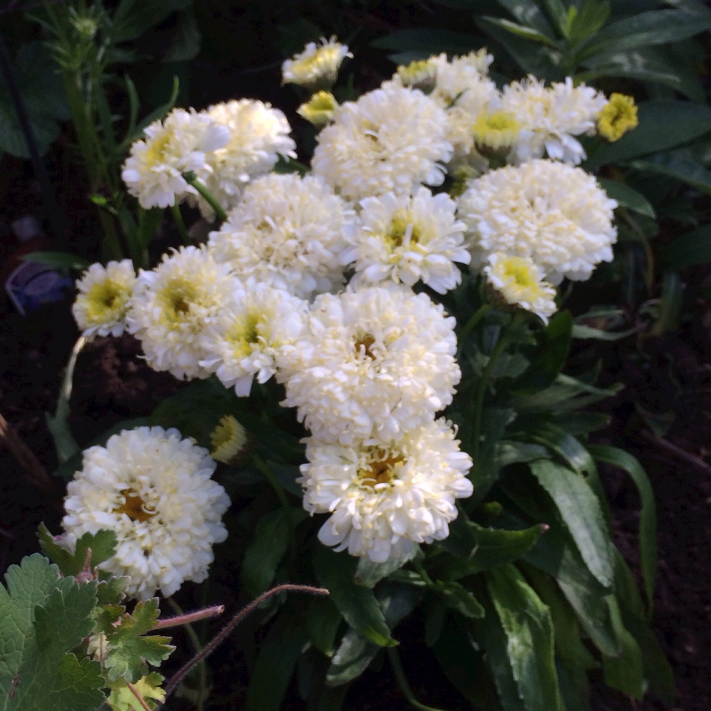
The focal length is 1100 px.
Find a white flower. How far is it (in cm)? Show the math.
Location: (372, 365)
Edges: (286, 405), (453, 325)
Size in the image = sqrt((453 - 286)**2 + (405 - 325)**2) = 185 px
True size ~ 7.5 cm
Distance = focal length * true size / size in the image = 1100 * 7.5 / 185 = 44.6 cm
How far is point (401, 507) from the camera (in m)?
0.436
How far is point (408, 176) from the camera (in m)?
0.517
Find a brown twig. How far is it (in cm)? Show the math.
Location: (231, 629)
Edges: (166, 686), (323, 587)
Size in the image = sqrt((323 - 166)**2 + (686 - 587)**2) = 186 px
True size ~ 7.3 cm
Distance = focal length * true size / size in the image = 1100 * 7.3 / 186 = 43.2 cm
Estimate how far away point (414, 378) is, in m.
0.440
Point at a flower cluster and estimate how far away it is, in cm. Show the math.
Location: (362, 268)
Edges: (114, 507), (571, 81)
Size in the image = sqrt((571 - 114)**2 + (507 - 81)**2) = 625 px
True size ~ 28.1 cm
Distance = focal length * true size / size in the image = 1100 * 28.1 / 625 = 49.5 cm
